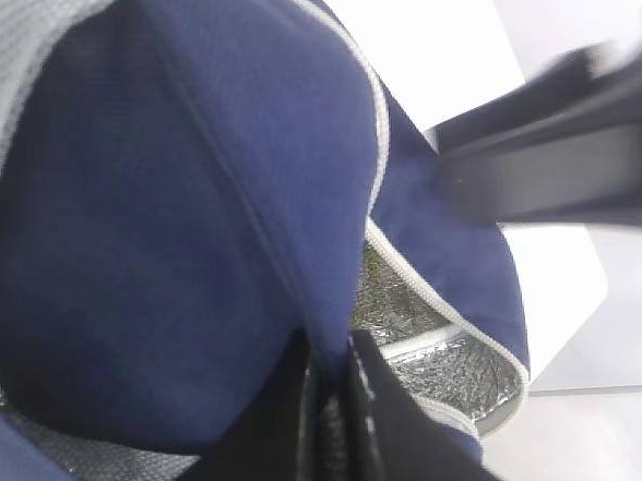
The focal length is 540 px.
camera to the surface at (356, 373) distance pls
Report lengths in cm. Just the number.
=> 9.6
Determine whether the surface at (299, 431) is positioned farther from the camera than the surface at (396, 69).
=> No.
Find which of the surface at (454, 463) and the surface at (528, 259) lies farther from the camera.
=> surface at (528, 259)
In this picture, how far from the camera is the surface at (625, 384) in cm? Just the number.
=> 87.8
Tell me the distance from the viewpoint to the surface at (628, 443). Report lengths in cm. Just the number.
=> 88.2
